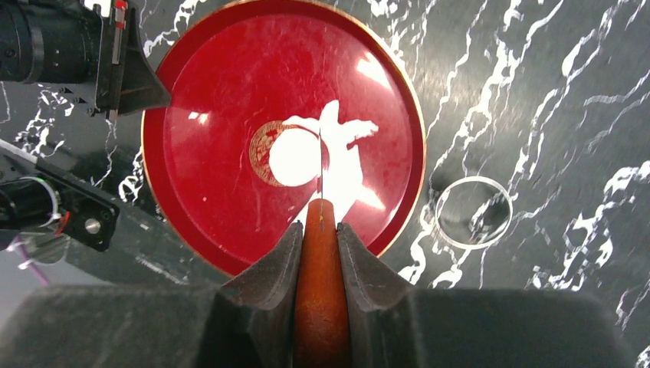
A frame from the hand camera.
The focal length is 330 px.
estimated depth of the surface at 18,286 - 19 inches
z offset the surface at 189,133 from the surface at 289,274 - 11 inches
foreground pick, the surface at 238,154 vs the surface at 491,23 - the surface at 491,23
